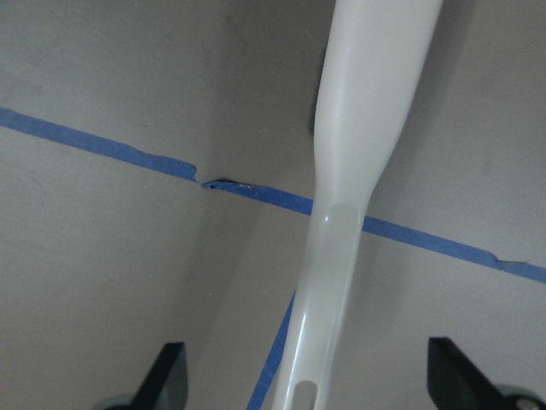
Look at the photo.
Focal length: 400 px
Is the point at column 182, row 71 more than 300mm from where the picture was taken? no
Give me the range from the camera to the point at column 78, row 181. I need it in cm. about 22.5cm
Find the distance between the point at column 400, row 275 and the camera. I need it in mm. about 250mm
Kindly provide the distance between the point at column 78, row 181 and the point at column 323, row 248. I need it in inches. about 5.8in
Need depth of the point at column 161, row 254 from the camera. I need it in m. about 0.243m
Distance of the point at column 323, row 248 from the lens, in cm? about 17.0cm
